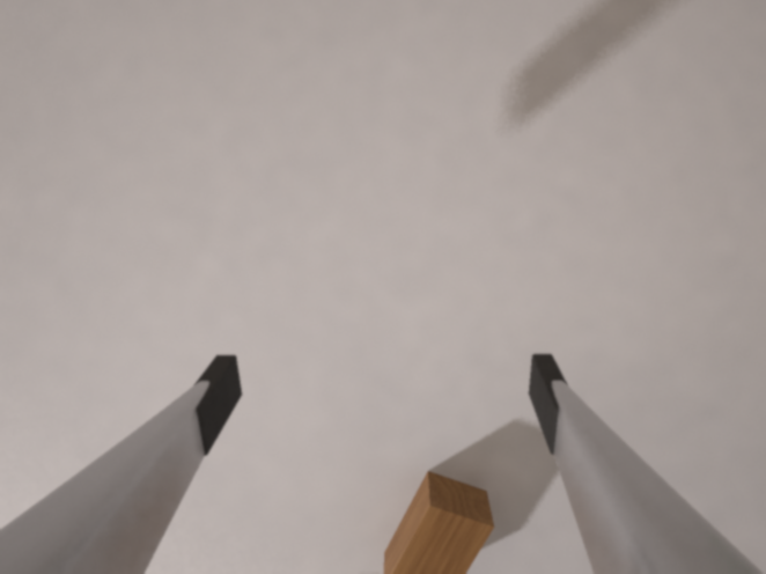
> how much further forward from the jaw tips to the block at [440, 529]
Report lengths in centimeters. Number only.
2.7
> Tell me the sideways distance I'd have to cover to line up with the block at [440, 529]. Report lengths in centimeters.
right by 2.0
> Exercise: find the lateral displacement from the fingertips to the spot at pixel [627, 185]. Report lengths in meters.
right by 0.089
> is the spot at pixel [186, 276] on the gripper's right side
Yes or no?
No
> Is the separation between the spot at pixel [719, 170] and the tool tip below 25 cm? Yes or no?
Yes
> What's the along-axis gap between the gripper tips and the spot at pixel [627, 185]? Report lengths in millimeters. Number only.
54
